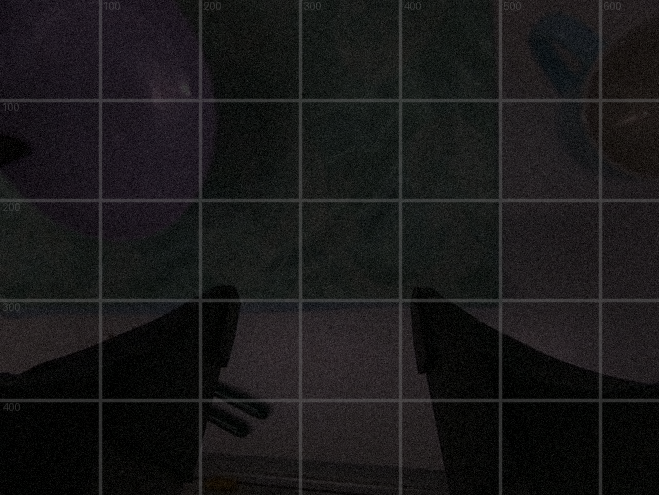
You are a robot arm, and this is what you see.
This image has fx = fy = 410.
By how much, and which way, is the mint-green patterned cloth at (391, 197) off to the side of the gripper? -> right by 4.8 centimetres
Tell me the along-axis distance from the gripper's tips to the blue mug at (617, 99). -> 17.8 centimetres
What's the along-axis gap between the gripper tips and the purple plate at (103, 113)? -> 18.8 centimetres
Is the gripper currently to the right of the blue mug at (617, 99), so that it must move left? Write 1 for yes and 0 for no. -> 0
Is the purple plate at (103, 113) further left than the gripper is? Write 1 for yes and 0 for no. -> 1
